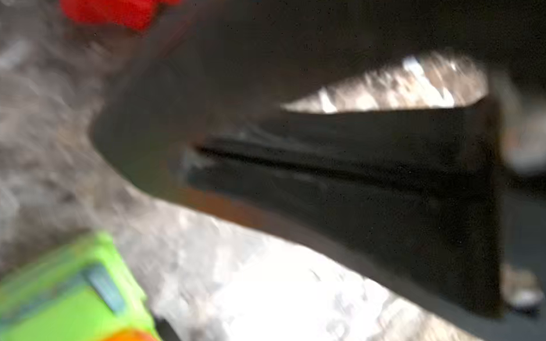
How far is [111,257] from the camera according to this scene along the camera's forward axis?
0.330 ft

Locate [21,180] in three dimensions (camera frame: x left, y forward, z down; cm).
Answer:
(6.0, 11.1, 0.3)

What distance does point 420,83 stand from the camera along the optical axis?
0.177 meters

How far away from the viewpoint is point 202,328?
125 mm

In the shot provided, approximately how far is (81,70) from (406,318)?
0.144 metres

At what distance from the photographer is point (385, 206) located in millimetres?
56

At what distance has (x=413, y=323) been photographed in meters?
0.163

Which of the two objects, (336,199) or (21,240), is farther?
(21,240)

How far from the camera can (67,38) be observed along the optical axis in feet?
0.389

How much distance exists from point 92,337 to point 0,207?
43 millimetres

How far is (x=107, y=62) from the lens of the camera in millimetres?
122

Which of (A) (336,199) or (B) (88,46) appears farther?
(B) (88,46)

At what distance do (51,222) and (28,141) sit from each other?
0.064ft

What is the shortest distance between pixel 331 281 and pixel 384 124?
3.69 inches

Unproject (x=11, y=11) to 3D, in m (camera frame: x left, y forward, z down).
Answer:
(0.062, 0.114, -0.036)

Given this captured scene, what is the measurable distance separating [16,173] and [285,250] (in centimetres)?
7.7

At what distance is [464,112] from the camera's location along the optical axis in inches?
2.64

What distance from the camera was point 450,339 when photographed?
0.565 feet

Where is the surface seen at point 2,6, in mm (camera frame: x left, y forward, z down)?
(64, 114, -37)
